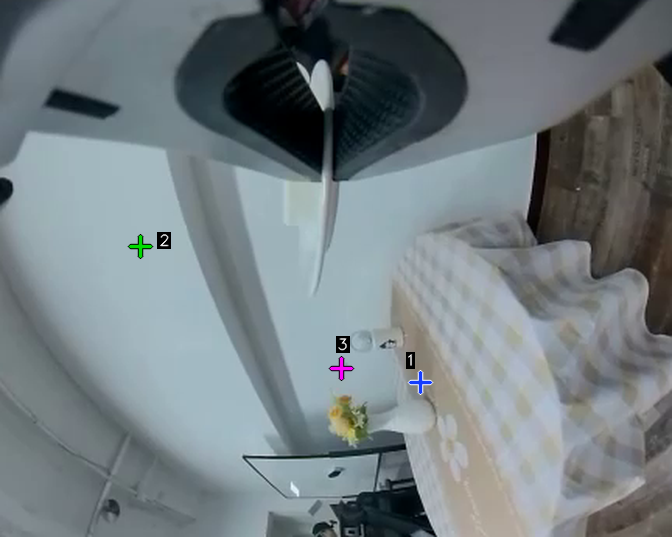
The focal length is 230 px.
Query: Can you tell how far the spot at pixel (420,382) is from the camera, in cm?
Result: 71.0 centimetres
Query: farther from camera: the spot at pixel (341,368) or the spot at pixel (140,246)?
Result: The spot at pixel (341,368)
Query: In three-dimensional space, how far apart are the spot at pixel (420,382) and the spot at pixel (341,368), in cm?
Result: 61.8 centimetres
